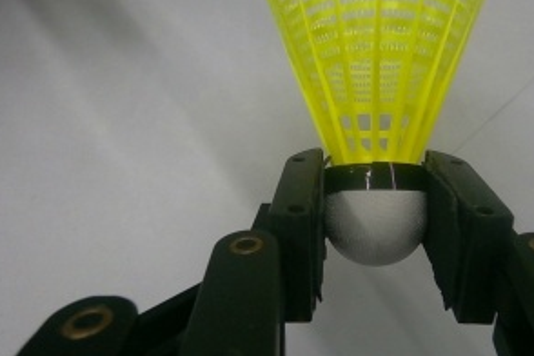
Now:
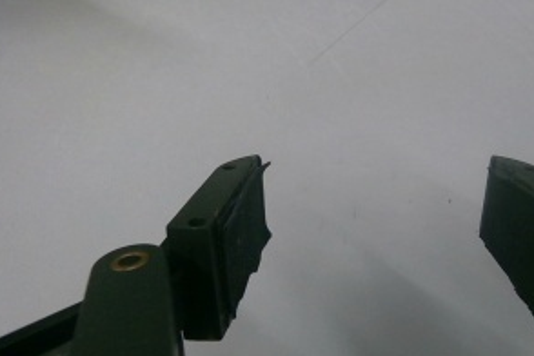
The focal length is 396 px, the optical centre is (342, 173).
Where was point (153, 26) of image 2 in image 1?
[178, 66]
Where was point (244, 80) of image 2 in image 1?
hidden
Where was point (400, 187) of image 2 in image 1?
out of view
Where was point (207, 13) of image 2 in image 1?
[253, 59]
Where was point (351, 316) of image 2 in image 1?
out of view
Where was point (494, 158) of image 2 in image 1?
on the gripper
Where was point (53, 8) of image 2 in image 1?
out of view
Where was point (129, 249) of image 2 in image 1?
on the gripper
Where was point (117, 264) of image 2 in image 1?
on the gripper
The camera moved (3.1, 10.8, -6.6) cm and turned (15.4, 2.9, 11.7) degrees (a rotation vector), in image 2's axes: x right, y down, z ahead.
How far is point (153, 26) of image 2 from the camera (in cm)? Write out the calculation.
Match in image 1: (178, 66)
Lens distortion: small
Without the rotation = (178, 66) rotated by (-15.4, -2.9, -11.7) degrees = (151, 210)
Shift in y = 210 − 26 = 184 px
Pixels from centre = 210 − 173 = 37 px
Depth = (focal length × move down − pixels from centre × move ahead) ÷ shift = (396 × 10.8 − 37 × (-6.6)) ÷ 184 = (4276.8 − (-244.2)) ÷ 184 = 4521 ÷ 184 = 24.6 cm
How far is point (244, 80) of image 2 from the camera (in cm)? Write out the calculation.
Match in image 1: hidden, so can't triangulate
Depth by eye ≈ 20.2 cm
